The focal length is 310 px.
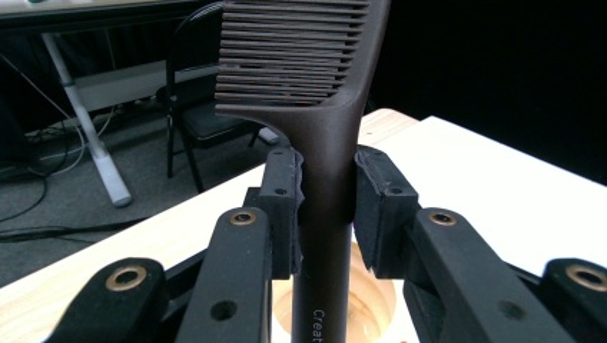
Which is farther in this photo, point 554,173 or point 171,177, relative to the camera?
point 171,177

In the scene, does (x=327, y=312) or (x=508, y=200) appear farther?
(x=508, y=200)

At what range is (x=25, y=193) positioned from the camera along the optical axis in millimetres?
1301

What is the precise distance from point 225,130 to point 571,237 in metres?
0.859

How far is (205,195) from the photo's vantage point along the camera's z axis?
417 mm

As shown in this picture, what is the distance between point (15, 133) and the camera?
123.5cm

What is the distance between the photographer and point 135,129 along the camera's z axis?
5.676 ft

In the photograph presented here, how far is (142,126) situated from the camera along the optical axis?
175.1 cm

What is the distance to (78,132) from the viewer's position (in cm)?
164.0

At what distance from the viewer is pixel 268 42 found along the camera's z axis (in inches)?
3.83

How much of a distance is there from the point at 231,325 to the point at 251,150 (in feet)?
5.186

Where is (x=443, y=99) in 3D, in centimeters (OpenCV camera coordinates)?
(53.3, -27.8, 118.6)

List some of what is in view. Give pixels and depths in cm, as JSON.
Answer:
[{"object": "dark brown comb", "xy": [325, 107], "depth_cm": 9.7}]

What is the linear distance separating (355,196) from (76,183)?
1.617 metres

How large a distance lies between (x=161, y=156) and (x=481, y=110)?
1.418m

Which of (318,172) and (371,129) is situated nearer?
(318,172)

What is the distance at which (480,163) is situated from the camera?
46.2 centimetres

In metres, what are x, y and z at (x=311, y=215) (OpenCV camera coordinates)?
(0.002, 0.014, 0.102)
